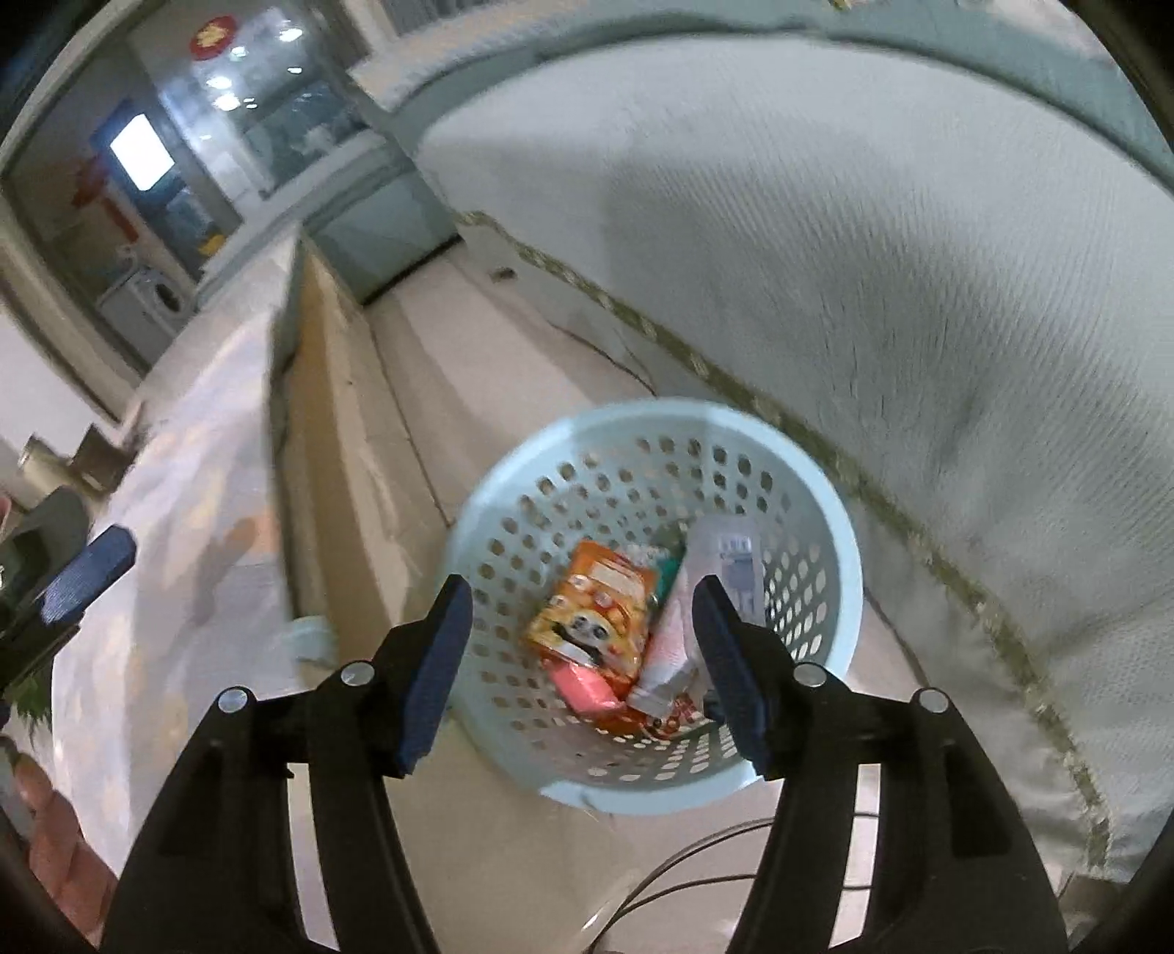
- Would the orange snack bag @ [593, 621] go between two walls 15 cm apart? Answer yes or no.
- yes
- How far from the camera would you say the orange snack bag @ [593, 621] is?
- 33.8 cm
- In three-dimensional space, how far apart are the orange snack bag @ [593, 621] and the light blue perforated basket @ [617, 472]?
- 11.9 cm
